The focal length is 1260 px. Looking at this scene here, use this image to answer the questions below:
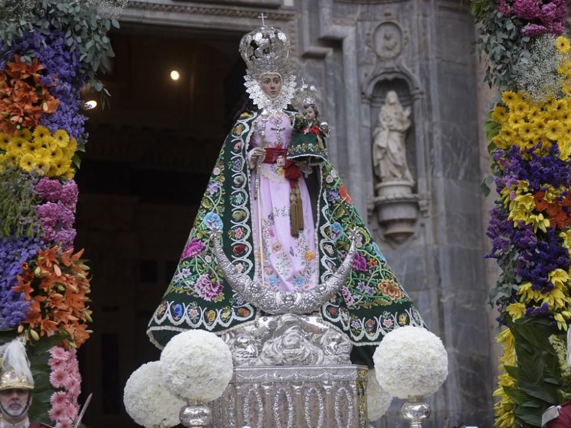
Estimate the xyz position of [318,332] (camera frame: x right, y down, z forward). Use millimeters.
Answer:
(252, 917, 9760)

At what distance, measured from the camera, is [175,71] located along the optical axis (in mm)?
18537

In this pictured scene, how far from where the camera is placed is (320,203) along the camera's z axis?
10.3m

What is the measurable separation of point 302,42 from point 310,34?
116mm

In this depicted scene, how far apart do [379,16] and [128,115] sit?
5.82 m

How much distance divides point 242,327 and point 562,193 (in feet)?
8.95

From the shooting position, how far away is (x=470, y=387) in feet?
42.2

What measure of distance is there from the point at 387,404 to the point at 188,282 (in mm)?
1929

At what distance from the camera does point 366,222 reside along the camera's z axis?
42.8 feet

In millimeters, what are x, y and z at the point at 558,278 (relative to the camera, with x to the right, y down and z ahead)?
(2126, 499, 9865)

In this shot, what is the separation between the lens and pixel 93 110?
708 inches

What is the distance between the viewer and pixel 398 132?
13289 millimetres

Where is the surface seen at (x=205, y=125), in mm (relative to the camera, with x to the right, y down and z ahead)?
(-1185, -1303, 18696)

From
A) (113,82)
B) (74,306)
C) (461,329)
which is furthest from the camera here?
(113,82)

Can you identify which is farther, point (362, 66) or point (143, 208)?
point (143, 208)

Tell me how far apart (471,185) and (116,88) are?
680cm

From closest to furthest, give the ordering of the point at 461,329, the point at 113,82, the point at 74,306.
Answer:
the point at 74,306 < the point at 461,329 < the point at 113,82

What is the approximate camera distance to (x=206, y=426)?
29.3ft

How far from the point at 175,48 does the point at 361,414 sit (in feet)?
32.6

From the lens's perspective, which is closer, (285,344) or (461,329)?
(285,344)

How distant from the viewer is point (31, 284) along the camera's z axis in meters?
9.13

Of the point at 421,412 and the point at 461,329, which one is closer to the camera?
the point at 421,412

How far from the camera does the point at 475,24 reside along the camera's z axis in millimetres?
13528
